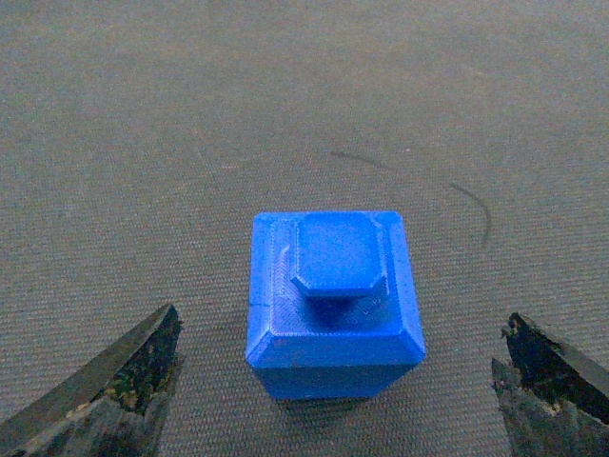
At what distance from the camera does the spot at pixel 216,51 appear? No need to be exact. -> 29 centimeters
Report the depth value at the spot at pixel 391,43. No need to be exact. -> 31 centimeters
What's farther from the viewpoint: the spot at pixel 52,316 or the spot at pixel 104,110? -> the spot at pixel 104,110
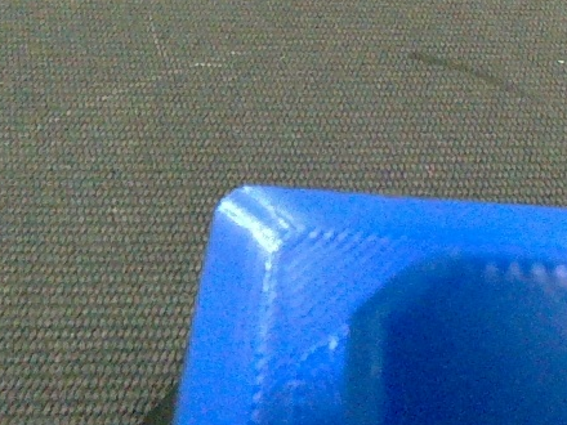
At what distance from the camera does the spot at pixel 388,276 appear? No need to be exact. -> 8 centimeters
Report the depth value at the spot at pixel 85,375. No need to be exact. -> 12 centimeters
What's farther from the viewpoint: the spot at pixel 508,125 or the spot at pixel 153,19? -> the spot at pixel 153,19
